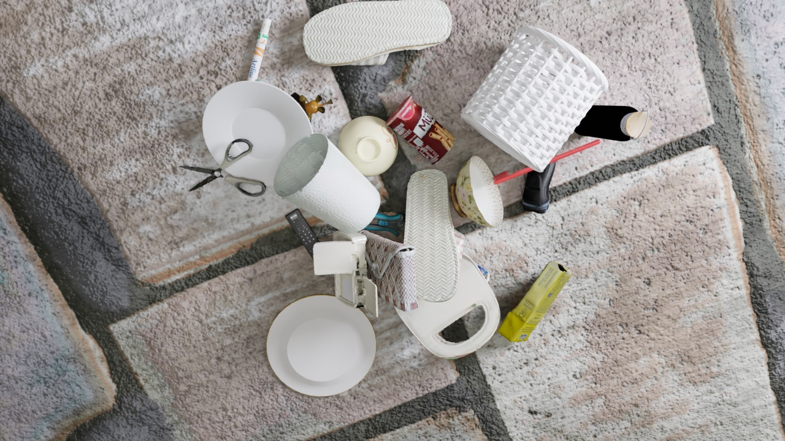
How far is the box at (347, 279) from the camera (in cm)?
104.5
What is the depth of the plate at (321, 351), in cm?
117.2
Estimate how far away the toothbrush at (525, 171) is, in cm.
108.5
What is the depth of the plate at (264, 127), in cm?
104.6
